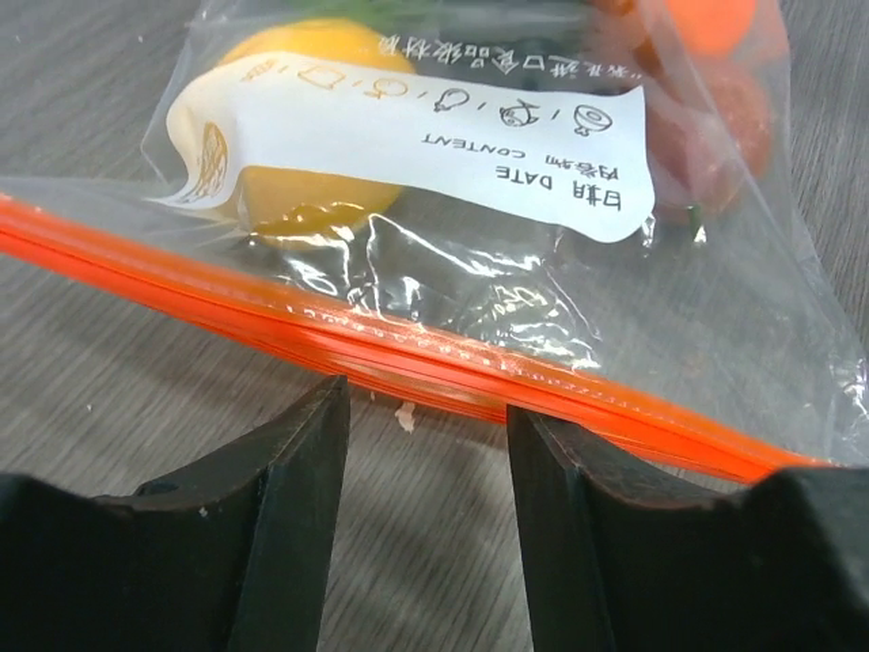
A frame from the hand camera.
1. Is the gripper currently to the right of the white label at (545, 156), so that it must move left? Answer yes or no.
no
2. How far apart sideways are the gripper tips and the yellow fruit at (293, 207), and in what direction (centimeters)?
left: 2.8
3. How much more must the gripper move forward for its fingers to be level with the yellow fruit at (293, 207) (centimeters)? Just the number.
1.2
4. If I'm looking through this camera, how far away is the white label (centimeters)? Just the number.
12.2
